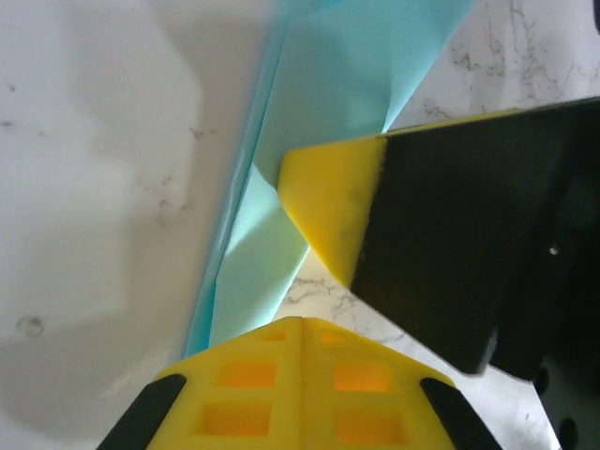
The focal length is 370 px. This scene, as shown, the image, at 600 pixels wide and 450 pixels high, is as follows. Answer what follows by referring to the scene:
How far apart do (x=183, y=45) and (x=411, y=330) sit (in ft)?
0.275

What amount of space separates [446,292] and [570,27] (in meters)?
0.239

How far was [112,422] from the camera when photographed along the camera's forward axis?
9.1 centimetres

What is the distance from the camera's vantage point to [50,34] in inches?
2.79

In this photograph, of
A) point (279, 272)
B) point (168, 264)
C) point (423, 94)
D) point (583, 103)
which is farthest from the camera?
point (423, 94)

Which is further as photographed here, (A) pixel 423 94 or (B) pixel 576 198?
(A) pixel 423 94

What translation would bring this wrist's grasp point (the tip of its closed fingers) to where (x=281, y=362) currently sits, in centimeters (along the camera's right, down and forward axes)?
(-0.4, -0.4, -2.7)

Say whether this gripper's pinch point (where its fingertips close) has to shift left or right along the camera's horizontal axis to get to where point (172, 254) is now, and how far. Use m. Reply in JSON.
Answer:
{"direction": "left", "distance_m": 0.033}

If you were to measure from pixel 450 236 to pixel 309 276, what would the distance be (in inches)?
2.36

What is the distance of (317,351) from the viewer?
0.238ft

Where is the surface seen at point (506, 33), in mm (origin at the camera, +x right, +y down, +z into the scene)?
(101, -92, 176)

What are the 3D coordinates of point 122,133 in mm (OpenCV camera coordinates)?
(-39, -20, 82)

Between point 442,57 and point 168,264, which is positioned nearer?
point 168,264

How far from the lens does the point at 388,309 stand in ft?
0.266

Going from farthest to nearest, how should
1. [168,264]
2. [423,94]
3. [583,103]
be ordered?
1. [423,94]
2. [168,264]
3. [583,103]

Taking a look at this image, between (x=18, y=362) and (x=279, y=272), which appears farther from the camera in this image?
(x=279, y=272)

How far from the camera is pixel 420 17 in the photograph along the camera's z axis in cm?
12.7

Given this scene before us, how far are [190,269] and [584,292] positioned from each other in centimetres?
9.0

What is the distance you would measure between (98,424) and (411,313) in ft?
0.260

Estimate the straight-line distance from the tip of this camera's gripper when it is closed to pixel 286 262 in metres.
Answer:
0.027

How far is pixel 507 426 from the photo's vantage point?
0.266 m

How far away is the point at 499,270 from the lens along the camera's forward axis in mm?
70

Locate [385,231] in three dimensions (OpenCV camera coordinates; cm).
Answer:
(1.8, 0.2, 7.7)

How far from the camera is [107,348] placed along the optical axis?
0.087 metres

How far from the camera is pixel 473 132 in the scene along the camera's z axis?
66mm

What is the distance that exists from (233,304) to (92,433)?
0.045 metres

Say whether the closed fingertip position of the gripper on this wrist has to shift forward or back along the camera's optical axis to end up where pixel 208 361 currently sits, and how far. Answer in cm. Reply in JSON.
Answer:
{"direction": "back", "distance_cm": 2.7}
